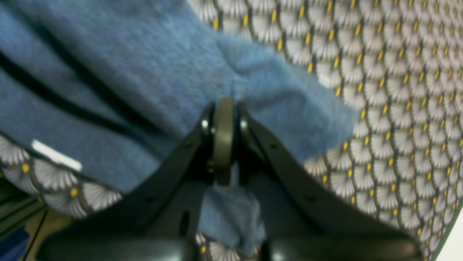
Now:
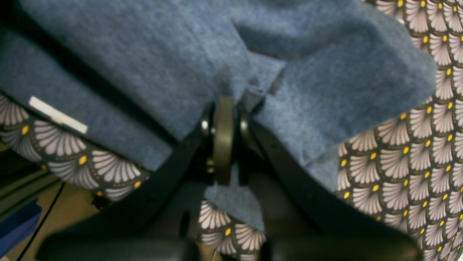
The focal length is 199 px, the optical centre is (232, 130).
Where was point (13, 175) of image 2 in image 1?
[2, 206]
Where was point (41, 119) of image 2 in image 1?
[40, 158]
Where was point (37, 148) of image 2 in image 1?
[35, 182]
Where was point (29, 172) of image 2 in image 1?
[17, 199]
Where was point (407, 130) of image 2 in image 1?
[349, 156]
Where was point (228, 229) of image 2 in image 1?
[203, 247]
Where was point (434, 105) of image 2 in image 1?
[372, 135]
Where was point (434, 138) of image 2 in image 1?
[375, 161]
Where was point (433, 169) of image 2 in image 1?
[377, 187]
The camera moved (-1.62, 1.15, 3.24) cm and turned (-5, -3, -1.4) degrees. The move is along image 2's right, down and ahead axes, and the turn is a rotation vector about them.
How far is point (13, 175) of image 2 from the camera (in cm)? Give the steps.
In image 1: (2, 206)
Lens distortion: too large to triangulate
Estimated depth ≈ 22.4 cm
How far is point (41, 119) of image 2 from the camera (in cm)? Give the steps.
In image 1: (40, 158)
Lens distortion: small
Corrected for the turn = (40, 158) rotated by (5, 3, 1.4) degrees = (60, 135)
Shift in x = 60 - 41 = 19 px
Pixels from centre = 60 - 232 = -172 px
Depth = (focal length × move right - pixels from centre × move ahead) / shift = (199 × (-1.62) - (-172) × 3.24) / 19 = (-322.38 - (-557.28)) / 19 = 234.9 / 19 = 12.4 cm
